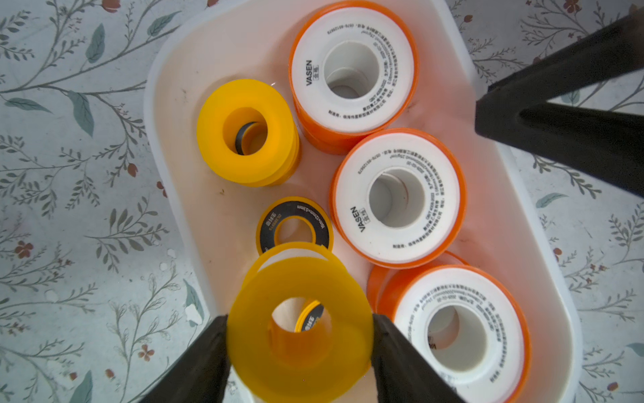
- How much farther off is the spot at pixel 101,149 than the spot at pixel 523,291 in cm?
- 6.4cm
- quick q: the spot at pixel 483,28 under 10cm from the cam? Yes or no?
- no
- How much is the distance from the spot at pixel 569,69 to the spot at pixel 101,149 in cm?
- 27.7cm
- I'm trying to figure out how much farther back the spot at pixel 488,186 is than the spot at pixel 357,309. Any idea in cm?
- 3.3cm
